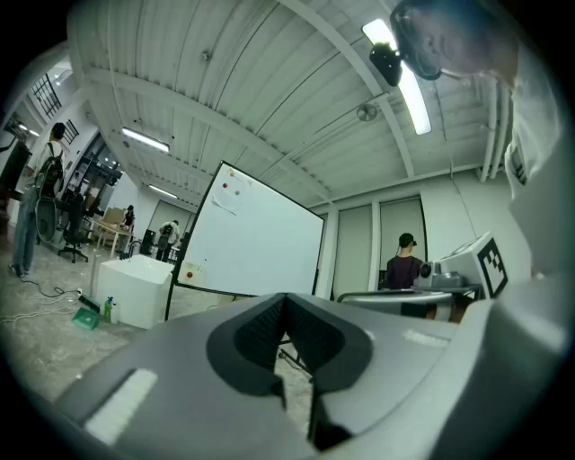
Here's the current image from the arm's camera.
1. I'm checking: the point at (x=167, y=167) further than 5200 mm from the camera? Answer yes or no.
No.
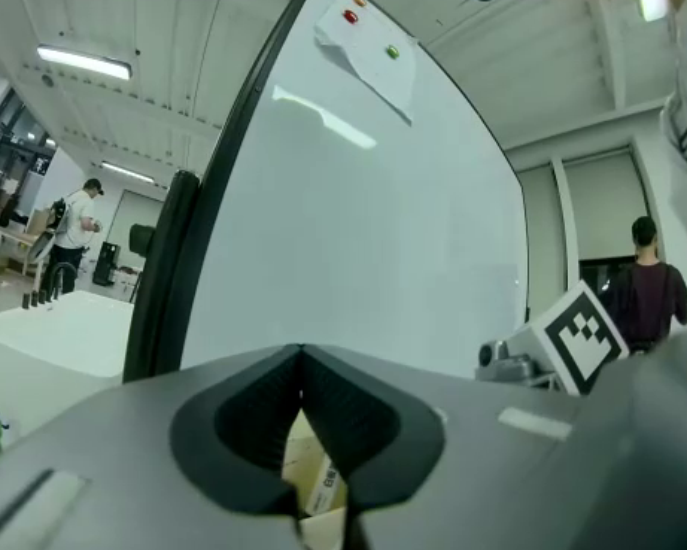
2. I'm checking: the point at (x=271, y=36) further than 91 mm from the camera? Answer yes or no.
Yes.
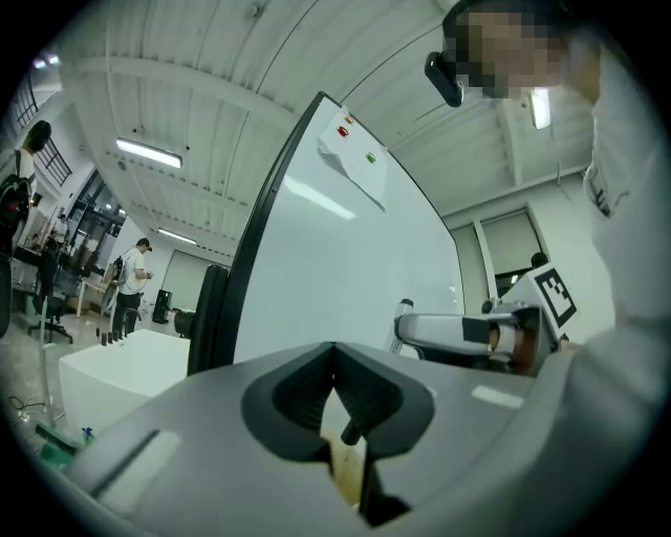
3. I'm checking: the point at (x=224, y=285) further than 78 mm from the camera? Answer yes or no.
Yes.
